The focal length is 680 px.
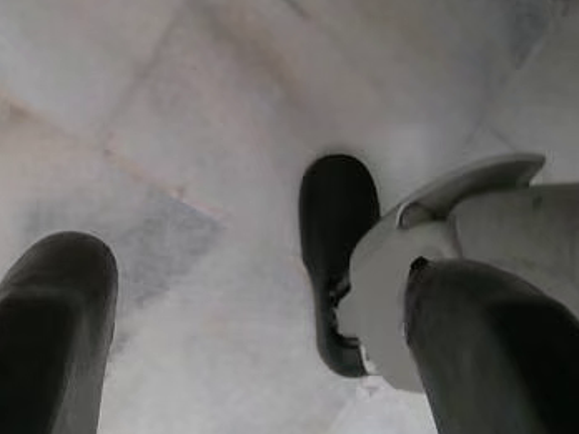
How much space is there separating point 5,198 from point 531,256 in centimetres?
52.1

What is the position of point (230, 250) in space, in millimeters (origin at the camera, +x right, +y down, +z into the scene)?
(-55, 30, 619)

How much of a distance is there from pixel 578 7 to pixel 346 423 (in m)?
0.416

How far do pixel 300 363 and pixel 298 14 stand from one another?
1.031ft

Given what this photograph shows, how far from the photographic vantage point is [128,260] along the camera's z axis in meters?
0.618

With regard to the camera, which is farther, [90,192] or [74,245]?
[90,192]

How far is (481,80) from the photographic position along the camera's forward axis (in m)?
0.610

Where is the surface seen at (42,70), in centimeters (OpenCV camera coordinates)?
(-22.7, -13.5, 59.9)

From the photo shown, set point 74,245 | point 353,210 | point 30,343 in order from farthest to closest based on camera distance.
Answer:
point 353,210 > point 74,245 > point 30,343

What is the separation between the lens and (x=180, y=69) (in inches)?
23.73

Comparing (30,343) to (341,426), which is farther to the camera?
(341,426)

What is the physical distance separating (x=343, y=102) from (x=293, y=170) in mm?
74

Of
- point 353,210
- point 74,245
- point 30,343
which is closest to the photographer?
point 30,343

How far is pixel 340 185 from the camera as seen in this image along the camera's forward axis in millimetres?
598

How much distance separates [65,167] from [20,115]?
0.064 metres

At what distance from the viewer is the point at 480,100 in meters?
0.612

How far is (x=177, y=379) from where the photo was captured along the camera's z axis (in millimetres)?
629

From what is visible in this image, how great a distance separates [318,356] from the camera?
630 mm

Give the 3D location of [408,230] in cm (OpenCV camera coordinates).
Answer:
(5.1, 0.6, 30.3)

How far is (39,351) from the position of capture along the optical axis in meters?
0.066

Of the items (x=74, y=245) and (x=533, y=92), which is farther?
(x=533, y=92)

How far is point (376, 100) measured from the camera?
610 mm

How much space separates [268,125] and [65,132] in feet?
0.613
